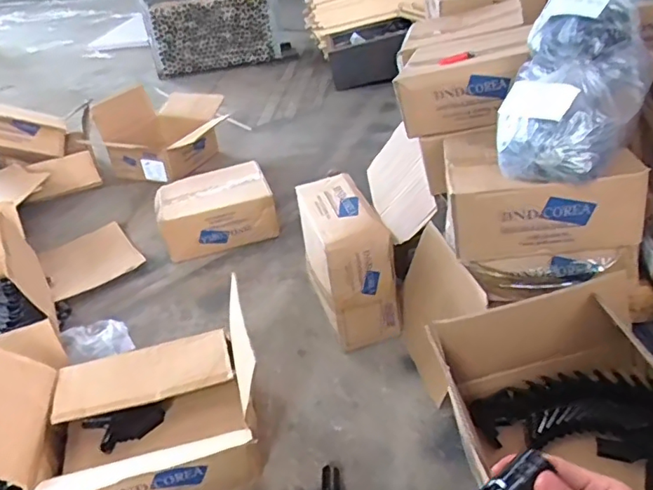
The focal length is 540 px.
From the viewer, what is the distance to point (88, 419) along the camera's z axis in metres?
0.987

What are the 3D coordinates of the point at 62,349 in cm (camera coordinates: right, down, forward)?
(-54.3, 21.7, 116.0)

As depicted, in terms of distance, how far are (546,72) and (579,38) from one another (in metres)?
0.074

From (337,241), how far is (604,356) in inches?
20.56

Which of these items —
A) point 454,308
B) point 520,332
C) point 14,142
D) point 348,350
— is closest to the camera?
point 520,332

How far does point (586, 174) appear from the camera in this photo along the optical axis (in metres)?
0.842

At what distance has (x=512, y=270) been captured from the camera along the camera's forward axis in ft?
3.199

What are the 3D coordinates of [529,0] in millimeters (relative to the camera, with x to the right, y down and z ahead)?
(668, -802, 1747)

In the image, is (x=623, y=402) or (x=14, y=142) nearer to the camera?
(x=623, y=402)

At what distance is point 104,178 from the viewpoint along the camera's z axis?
2249 millimetres

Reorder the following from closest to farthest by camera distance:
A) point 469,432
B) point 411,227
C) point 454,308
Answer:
point 469,432 → point 454,308 → point 411,227

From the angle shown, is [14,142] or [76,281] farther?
[14,142]

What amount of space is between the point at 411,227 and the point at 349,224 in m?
0.395

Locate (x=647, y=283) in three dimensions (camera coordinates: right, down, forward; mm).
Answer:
(609, 74, 996)

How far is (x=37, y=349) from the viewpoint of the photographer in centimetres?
113.4

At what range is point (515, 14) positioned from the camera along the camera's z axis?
5.152 ft

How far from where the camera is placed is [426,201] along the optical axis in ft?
4.513

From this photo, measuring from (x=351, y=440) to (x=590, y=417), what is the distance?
1.407 feet

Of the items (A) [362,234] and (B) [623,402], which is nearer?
(B) [623,402]

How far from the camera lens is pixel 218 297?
1.519 m

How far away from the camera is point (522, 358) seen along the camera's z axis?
88.9 centimetres

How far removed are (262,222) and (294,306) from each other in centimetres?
28.2
